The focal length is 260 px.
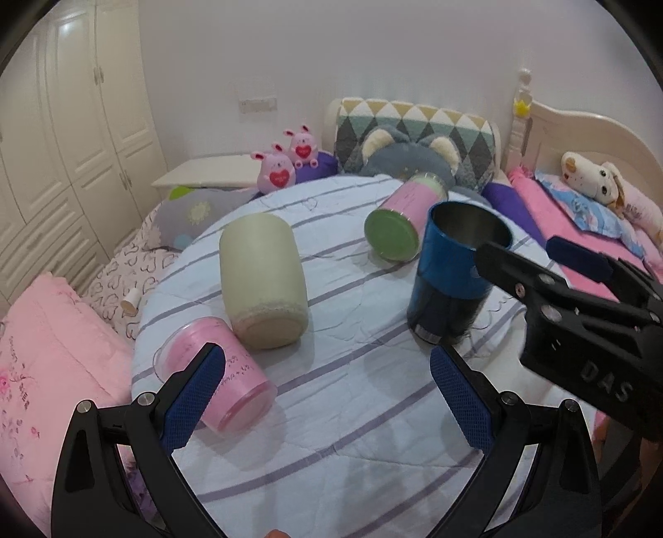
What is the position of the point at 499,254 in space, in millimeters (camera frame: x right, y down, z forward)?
(81, -8, 98)

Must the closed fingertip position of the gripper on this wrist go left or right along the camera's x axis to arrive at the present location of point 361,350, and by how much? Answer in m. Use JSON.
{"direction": "right", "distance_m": 0.030}

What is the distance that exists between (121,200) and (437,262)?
1.879m

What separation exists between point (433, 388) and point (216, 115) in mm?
1607

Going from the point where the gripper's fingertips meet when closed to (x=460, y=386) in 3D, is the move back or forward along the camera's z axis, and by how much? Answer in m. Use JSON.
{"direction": "back", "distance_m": 0.054}

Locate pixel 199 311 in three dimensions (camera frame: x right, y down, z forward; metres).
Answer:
(-0.128, 0.040, 0.236)

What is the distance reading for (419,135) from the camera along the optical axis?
0.822 m

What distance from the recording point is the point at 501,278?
0.095 meters

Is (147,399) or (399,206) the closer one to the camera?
(147,399)

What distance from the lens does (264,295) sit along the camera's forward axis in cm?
17.6

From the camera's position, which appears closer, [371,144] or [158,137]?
[371,144]

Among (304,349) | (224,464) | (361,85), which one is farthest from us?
(361,85)

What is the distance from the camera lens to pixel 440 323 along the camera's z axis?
18.1 centimetres

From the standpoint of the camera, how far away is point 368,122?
2.860 ft

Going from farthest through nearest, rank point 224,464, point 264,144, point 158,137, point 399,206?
point 158,137
point 264,144
point 399,206
point 224,464

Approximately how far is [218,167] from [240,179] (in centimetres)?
30.7

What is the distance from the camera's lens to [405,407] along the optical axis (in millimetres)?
164

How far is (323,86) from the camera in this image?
957 millimetres

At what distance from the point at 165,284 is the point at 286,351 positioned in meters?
0.180

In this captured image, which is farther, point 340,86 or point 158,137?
point 158,137

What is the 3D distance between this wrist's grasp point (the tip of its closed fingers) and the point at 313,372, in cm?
7.5

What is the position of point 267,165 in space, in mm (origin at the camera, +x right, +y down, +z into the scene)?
(-157, -291, 643)

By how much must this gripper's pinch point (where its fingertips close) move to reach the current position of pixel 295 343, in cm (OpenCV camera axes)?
(-2.5, 2.6, 7.9)

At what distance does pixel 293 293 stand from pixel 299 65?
1216 millimetres

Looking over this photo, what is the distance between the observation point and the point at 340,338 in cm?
21.3

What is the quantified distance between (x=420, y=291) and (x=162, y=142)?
1.998 metres

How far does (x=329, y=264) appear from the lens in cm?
28.0
